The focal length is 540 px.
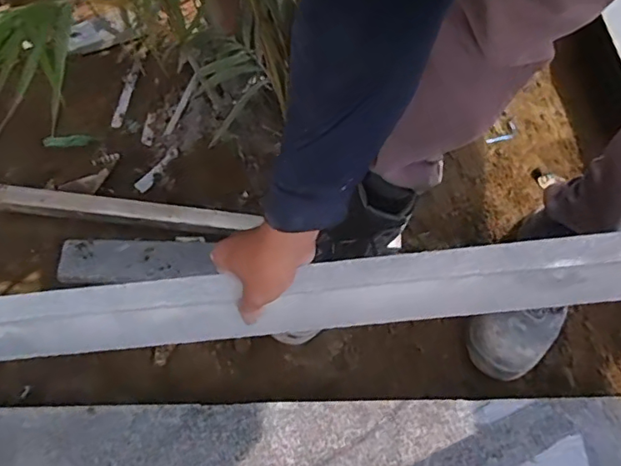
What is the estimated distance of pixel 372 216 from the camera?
2.170 feet

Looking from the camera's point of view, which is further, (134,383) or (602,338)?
(602,338)

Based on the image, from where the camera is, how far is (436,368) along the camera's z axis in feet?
2.480

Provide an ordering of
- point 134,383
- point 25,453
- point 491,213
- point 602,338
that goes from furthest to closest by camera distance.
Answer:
point 491,213
point 602,338
point 134,383
point 25,453

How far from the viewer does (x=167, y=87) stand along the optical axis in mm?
957

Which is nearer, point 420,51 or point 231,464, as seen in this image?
point 420,51

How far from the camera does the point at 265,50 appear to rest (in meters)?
0.767

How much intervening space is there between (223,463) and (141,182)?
45.5 cm

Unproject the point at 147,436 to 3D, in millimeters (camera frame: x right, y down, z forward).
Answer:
(-179, 223, 611)

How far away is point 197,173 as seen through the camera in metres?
0.848

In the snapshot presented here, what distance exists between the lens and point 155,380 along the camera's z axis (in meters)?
0.724

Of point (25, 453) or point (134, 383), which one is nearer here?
point (25, 453)

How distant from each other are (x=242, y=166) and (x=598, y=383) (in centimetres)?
61.1

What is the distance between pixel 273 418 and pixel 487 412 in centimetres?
24.9

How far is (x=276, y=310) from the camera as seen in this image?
1.830 feet

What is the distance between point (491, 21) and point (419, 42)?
13.5 cm

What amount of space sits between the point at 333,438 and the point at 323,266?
0.219m

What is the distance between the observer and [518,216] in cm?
90.2

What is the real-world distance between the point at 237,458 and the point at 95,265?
34.4cm

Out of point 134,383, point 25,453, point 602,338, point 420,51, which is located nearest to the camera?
point 420,51

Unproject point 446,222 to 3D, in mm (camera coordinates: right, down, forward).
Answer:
(223, -17, 884)

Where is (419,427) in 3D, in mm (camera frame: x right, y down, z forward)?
(125, 221, 629)

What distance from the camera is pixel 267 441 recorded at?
61.5 centimetres
